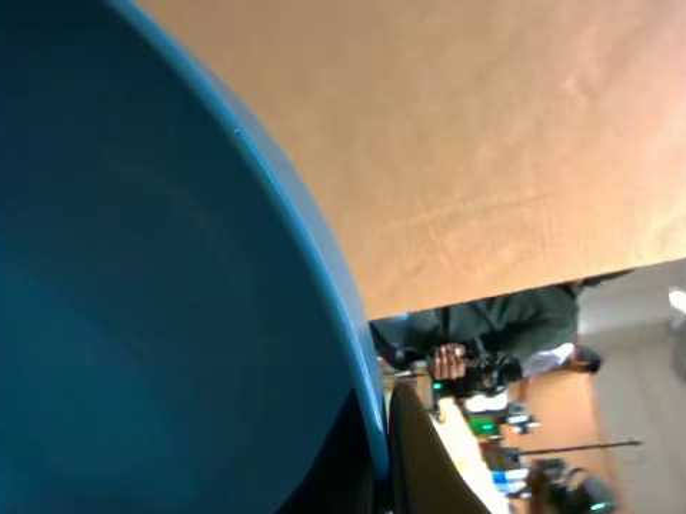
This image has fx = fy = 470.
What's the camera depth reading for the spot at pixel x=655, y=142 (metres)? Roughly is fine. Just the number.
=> 0.29
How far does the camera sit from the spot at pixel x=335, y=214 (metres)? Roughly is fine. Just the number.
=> 0.34
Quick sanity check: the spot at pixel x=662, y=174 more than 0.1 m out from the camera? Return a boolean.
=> true
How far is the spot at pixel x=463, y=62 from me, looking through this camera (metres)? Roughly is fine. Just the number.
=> 0.25
